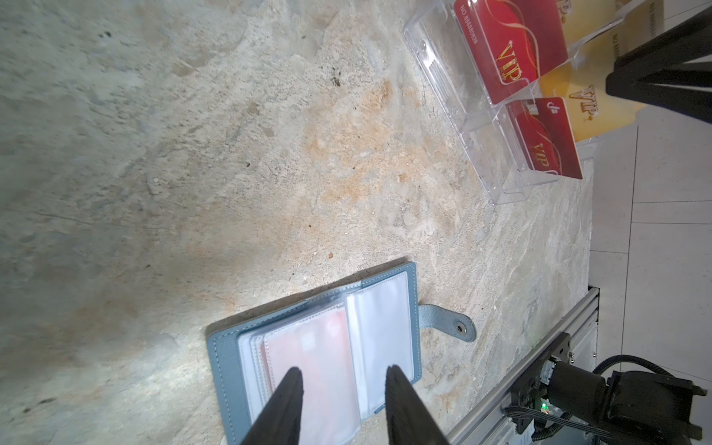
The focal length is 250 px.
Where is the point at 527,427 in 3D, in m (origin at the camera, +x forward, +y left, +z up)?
(0.376, -0.281, -0.270)

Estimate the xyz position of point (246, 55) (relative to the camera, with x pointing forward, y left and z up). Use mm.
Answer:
(135, 53, 92)

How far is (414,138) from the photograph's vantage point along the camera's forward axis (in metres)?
0.210

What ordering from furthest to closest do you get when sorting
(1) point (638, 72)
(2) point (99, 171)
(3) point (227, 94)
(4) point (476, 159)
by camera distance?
1. (4) point (476, 159)
2. (1) point (638, 72)
3. (3) point (227, 94)
4. (2) point (99, 171)

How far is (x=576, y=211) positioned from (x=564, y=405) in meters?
0.306

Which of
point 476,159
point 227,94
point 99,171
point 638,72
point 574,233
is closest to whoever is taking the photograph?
point 99,171

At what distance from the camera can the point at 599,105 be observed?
22.1 centimetres

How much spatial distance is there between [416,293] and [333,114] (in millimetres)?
149

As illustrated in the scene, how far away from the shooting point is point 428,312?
0.738ft

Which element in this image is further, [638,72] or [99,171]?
[638,72]

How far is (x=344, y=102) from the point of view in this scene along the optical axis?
0.170 meters

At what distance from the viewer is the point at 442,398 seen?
26.1 cm

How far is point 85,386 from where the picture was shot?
10.9 cm

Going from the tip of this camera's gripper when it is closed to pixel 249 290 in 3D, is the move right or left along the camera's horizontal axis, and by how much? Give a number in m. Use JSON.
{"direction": "left", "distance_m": 0.054}

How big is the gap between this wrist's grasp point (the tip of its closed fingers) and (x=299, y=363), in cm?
6.3

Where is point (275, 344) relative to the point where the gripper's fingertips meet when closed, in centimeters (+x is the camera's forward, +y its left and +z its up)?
(4.6, 3.7, -0.5)

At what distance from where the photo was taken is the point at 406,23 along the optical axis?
195 millimetres

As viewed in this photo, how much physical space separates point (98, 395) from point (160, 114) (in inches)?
4.85

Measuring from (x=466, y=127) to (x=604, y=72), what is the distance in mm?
104

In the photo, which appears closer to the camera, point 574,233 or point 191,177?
point 191,177

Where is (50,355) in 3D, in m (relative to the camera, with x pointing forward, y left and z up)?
(0.102, 0.121, -0.045)

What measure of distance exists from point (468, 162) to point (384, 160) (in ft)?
0.387

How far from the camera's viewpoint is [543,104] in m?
0.212

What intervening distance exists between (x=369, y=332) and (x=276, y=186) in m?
0.118

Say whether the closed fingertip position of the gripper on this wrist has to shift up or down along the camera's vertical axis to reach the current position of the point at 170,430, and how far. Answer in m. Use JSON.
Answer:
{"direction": "down", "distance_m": 0.042}

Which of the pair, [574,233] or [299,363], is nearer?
[299,363]

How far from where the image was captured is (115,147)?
109 millimetres
